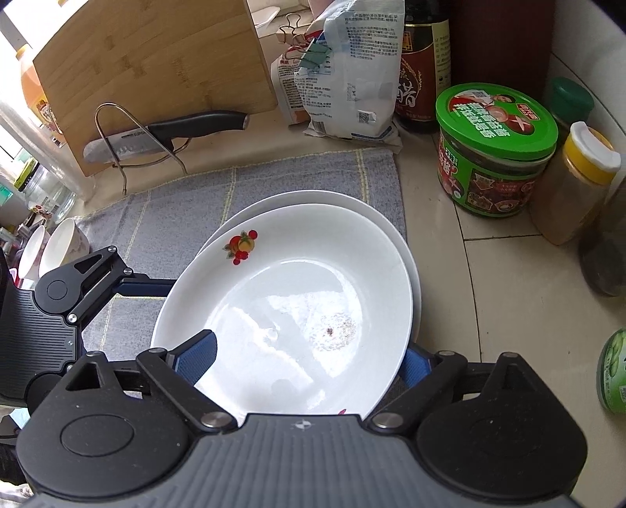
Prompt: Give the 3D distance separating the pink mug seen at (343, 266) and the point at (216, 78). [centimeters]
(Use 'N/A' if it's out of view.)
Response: N/A

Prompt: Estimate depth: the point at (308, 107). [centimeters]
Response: around 27.5cm

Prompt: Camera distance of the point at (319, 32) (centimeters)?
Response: around 23.8cm

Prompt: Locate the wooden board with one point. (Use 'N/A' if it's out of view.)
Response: (157, 67)

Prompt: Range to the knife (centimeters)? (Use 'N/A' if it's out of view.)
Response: around 29.8cm

